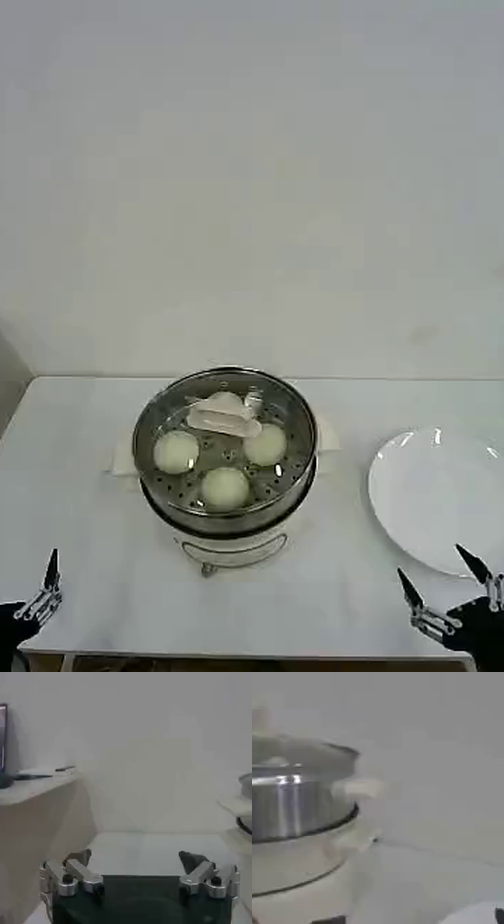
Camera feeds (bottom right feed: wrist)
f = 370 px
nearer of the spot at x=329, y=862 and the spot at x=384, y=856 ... the spot at x=329, y=862
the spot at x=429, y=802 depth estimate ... 72.6 cm
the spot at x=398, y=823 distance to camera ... 76.3 cm
